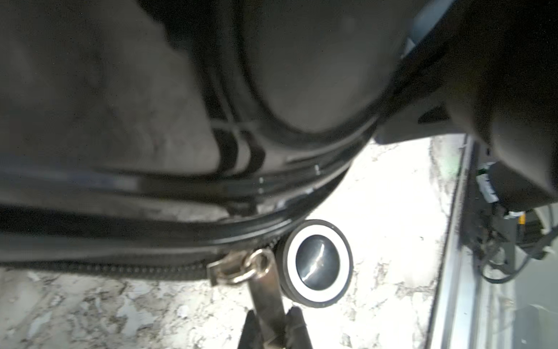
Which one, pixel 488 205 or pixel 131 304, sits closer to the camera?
pixel 131 304

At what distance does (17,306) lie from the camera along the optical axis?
13.0 cm

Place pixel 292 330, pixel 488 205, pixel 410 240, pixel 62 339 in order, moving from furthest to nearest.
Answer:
pixel 488 205
pixel 410 240
pixel 62 339
pixel 292 330

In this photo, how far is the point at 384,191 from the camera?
27.9 cm

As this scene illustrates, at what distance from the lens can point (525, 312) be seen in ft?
0.963

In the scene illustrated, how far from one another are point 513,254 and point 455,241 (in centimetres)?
8.7

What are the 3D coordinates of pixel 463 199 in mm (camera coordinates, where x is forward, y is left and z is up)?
(320, -232, -31)

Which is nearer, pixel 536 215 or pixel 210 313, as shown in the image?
pixel 210 313

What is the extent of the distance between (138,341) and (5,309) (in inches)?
2.99

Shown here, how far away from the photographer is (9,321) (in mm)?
127

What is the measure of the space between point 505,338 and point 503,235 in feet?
0.359

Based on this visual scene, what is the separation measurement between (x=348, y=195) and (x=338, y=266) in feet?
0.286

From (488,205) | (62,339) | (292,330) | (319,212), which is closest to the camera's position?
(292,330)

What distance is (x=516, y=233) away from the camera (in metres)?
0.322

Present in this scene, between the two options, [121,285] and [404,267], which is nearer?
[121,285]

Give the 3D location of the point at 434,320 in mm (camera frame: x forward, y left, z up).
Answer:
(241, -151, -133)

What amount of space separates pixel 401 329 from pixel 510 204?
209 millimetres

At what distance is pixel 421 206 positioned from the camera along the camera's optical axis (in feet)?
0.960

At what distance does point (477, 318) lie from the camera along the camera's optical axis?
263 millimetres

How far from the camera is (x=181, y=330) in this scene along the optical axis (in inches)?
6.19

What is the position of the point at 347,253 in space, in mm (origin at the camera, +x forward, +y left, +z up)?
(193, -54, -59)

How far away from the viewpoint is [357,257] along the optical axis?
23.4cm

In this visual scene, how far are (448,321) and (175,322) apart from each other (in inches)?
10.15
